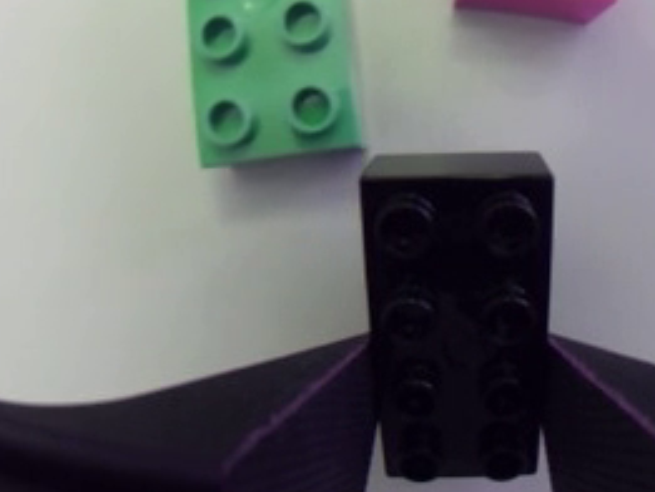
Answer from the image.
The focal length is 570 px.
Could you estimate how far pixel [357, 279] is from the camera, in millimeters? 125
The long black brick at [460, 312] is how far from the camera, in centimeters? 9.6
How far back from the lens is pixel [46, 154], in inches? 5.2
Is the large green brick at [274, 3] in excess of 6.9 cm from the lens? Yes.
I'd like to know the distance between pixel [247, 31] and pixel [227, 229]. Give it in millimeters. 45
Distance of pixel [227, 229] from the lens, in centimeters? 12.8
